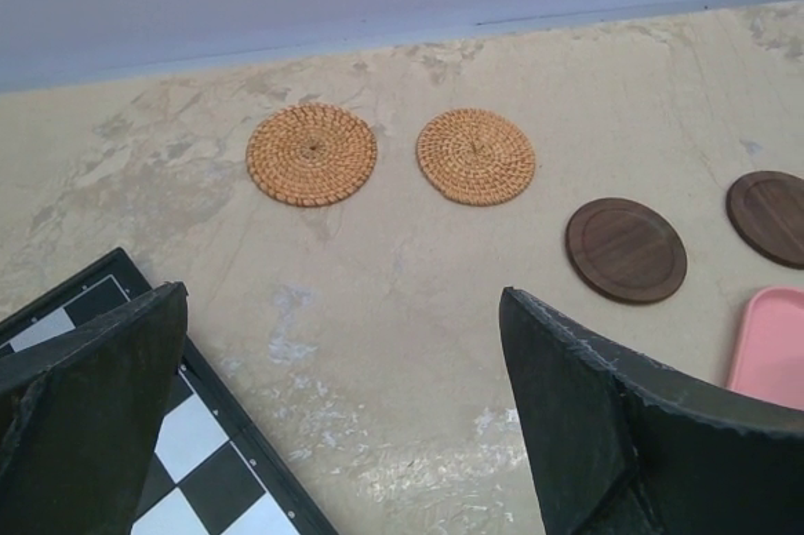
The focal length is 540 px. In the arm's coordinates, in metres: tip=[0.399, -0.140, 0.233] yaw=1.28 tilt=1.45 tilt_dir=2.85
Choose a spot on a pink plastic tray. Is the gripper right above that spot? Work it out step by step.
Pink plastic tray: at (768, 360)
Where the gripper would land: (352, 457)
Gap right in the image ≈ 0.282 m
Gap up in the image ≈ 0.058 m
Image right, in the arm's axes = (cos(yaw), sin(yaw)) = (cos(1.28), sin(1.28)) = (0.287, 0.958)
Image up, in the arm's axes = (-sin(yaw), cos(yaw)) = (-0.958, 0.287)
Move = gap right * image right + gap up * image up = 0.282 * (0.287, 0.958) + 0.058 * (-0.958, 0.287) = (0.025, 0.287) m
New position = tip + move = (0.399, -0.140) + (0.025, 0.287) = (0.424, 0.147) m
Length of the move = sqrt(0.025^2 + 0.287^2) = 0.288 m
Lined up (within 0.02 m)? 0.288 >= 0.02, so no
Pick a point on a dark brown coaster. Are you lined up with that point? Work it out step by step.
Dark brown coaster: at (625, 250)
Where the gripper would land: (352, 457)
Gap right in the image ≈ 0.202 m
Gap up in the image ≈ 0.141 m
Image right, in the arm's axes = (cos(yaw), sin(yaw)) = (cos(1.28), sin(1.28)) = (0.287, 0.958)
Image up, in the arm's axes = (-sin(yaw), cos(yaw)) = (-0.958, 0.287)
Move = gap right * image right + gap up * image up = 0.202 * (0.287, 0.958) + 0.141 * (-0.958, 0.287) = (-0.077, 0.234) m
New position = tip + move = (0.399, -0.140) + (-0.077, 0.234) = (0.322, 0.094) m
Length of the move = sqrt((-0.077)^2 + 0.234^2) = 0.246 m
Lined up (within 0.02 m)? 0.246 >= 0.02, so no
